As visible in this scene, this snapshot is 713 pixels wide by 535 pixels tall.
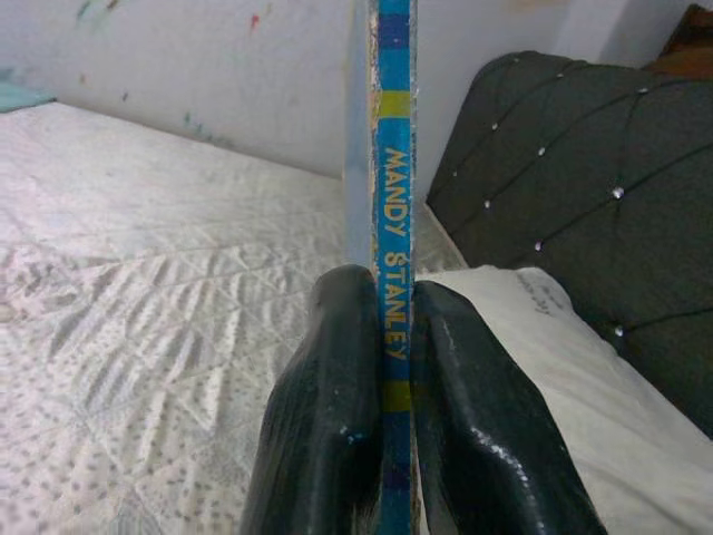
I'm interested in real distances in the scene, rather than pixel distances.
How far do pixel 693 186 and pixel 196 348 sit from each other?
0.76 meters

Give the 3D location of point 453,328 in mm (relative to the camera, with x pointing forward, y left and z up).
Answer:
(74, -15, -10)

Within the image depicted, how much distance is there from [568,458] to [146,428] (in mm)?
543

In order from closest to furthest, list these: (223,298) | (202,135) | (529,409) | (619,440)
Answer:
(529,409)
(619,440)
(223,298)
(202,135)

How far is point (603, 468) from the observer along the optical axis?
0.47m

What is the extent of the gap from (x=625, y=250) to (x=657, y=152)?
0.548 ft

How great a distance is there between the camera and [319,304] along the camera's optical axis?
8.5cm

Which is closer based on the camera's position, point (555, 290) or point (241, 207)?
point (555, 290)

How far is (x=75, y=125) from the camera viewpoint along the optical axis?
1215 mm

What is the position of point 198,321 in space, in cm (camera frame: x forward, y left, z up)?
(69.2, 24.7, -8.1)

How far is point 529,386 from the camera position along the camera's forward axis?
0.227 ft

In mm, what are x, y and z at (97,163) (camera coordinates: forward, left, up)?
(1059, 616, 246)

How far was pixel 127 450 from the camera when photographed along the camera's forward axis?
479 millimetres

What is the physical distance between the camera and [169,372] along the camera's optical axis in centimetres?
58.8

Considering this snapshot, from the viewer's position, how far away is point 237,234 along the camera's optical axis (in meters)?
0.97

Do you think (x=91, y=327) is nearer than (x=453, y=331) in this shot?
No

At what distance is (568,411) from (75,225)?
83.9cm

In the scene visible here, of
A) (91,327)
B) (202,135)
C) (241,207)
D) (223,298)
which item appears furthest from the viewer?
(202,135)

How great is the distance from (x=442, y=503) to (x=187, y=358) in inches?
24.02

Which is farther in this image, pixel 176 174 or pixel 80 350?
pixel 176 174

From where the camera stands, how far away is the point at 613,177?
81.1cm

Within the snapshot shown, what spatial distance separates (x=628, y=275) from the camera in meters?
0.74

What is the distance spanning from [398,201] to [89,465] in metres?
0.51
